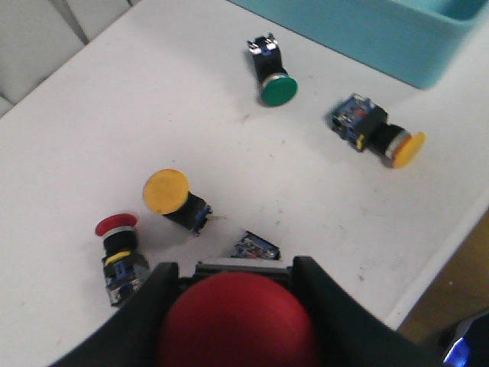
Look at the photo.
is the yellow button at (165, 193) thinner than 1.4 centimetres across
No.
